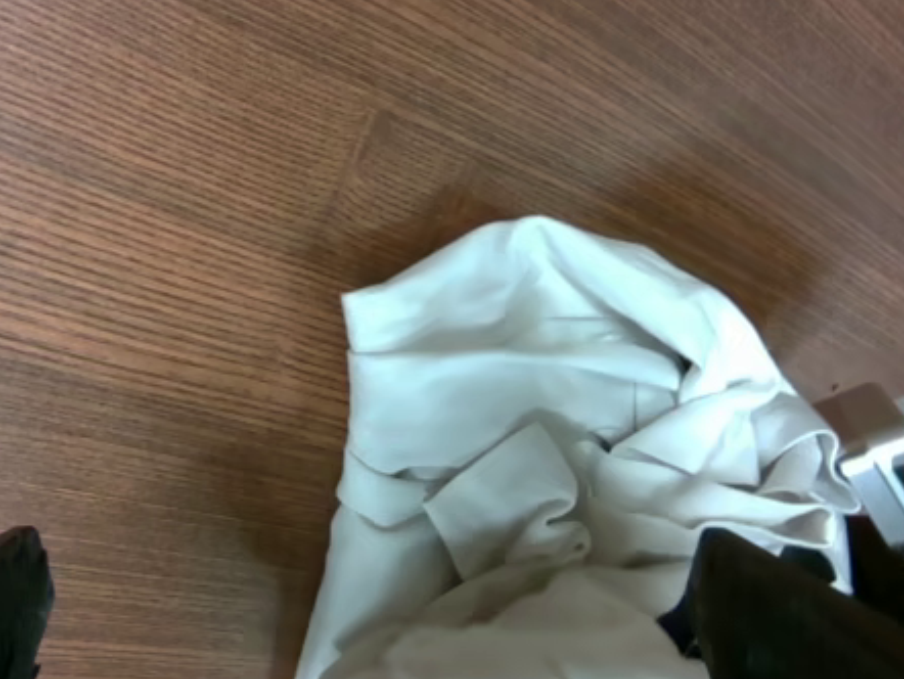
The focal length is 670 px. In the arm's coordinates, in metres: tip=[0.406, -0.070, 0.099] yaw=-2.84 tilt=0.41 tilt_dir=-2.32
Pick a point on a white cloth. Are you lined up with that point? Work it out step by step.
White cloth: pixel (585, 426)
Where the gripper would land: (238, 351)
Offset right in the picture ≈ 0.108 m
Offset up in the picture ≈ -0.029 m
Picture right, in the arm's axes = (cos(yaw), sin(yaw)) = (cos(-2.84), sin(-2.84)) = (-0.955, -0.297)
Picture up, in the arm's axes = (-sin(yaw), cos(yaw)) = (0.297, -0.955)
Move = offset right × picture right + offset up × picture up = 0.108 × (-0.955, -0.297) + (-0.029) × (0.297, -0.955) = (-0.112, -0.004) m
Target = tip + move = (0.406, -0.070) + (-0.112, -0.004) = (0.294, -0.074) m
Length of the move = √((-0.112)² + (-0.004)²) = 0.112 m
Lined up (within 0.02 m)? 0.112 ≥ 0.02, so no
